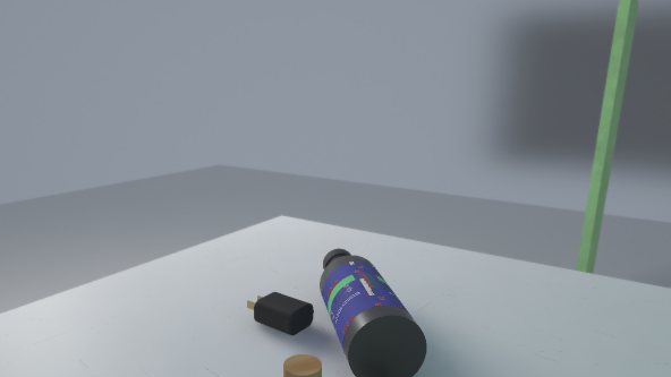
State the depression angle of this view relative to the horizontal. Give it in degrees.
12°
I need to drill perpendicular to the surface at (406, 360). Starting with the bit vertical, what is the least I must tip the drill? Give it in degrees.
90°
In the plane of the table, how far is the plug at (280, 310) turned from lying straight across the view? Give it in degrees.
34°
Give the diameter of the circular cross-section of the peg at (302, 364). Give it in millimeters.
19 mm
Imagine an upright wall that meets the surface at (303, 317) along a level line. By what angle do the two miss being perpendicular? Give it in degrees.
90°
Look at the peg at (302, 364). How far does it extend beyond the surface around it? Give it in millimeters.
46 mm
